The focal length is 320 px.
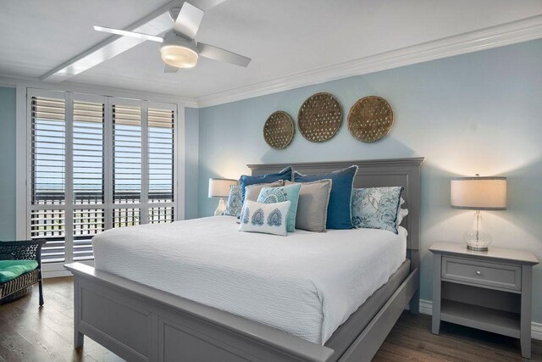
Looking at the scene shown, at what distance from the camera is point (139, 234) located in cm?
227

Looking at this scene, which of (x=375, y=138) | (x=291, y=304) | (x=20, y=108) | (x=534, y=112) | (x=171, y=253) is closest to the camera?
(x=291, y=304)

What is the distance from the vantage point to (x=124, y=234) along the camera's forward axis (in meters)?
2.29

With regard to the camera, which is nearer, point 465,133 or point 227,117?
point 465,133

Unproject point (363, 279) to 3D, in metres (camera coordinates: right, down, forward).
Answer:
(0.52, 0.55, 1.76)

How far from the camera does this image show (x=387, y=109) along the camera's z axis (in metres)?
3.20

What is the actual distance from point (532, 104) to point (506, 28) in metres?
0.65

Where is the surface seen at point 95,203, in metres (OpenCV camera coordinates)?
(-2.39, 0.31, 4.29)

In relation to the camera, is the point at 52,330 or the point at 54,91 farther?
the point at 54,91

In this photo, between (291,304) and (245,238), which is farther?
(245,238)

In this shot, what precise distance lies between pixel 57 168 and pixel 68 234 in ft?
2.87

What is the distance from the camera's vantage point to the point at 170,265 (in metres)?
1.81

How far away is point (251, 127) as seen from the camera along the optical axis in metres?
4.42

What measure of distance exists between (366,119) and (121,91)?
339 cm

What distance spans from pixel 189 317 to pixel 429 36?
9.52 feet

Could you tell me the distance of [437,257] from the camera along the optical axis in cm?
254

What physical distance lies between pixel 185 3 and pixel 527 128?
2.74 m

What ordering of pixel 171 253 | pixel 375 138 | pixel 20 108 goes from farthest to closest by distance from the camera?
pixel 20 108 → pixel 375 138 → pixel 171 253

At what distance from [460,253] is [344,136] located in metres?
1.65

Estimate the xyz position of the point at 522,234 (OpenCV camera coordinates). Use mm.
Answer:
(2037, 431, 2551)

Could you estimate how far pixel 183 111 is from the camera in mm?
4930

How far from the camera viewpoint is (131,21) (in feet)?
8.18

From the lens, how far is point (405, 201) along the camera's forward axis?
10.00 ft
